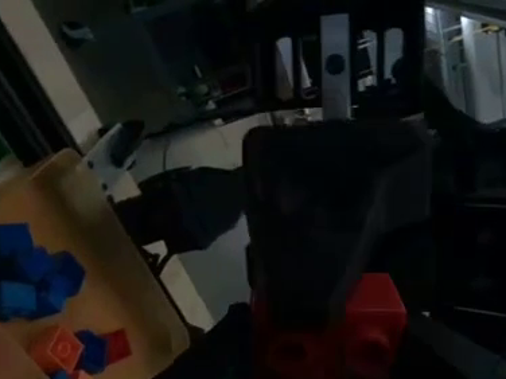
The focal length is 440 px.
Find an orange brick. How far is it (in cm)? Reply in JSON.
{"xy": [55, 348], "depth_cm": 36.4}
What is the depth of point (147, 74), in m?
3.001
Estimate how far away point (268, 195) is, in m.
0.121
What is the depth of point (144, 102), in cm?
287.4
